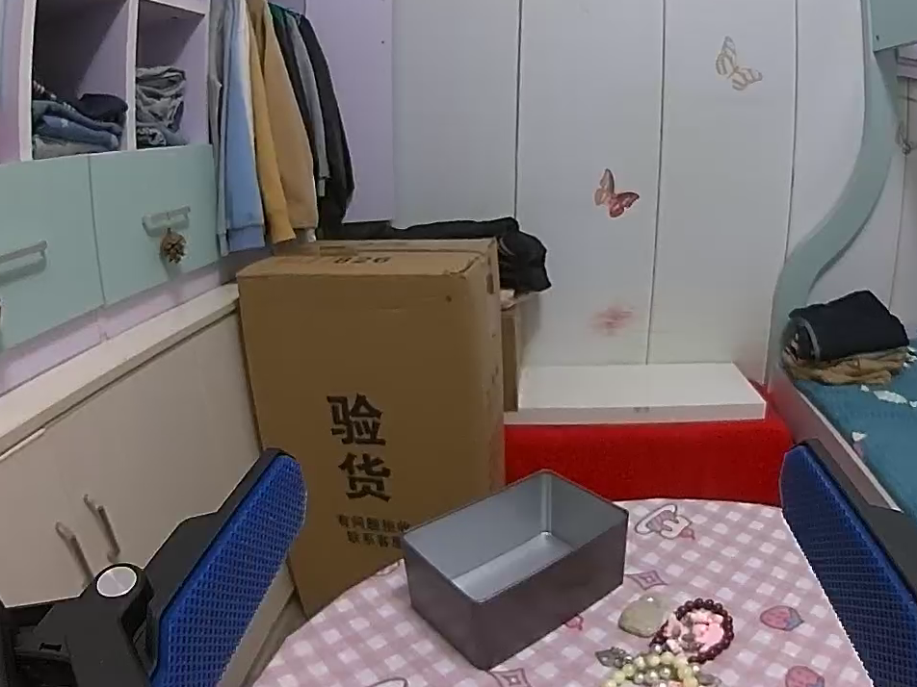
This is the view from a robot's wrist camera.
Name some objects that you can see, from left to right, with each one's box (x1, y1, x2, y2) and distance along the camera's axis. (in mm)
folded dark clothes: [69, 92, 128, 125], 758 mm
cardboard box: [237, 242, 503, 614], 1002 mm
hanging jacket: [298, 15, 354, 232], 1477 mm
folded dark clothes: [336, 217, 551, 293], 1450 mm
gray metal box: [404, 472, 628, 670], 443 mm
cardboard box: [501, 296, 525, 413], 1424 mm
folded dark clothes: [784, 291, 908, 363], 1463 mm

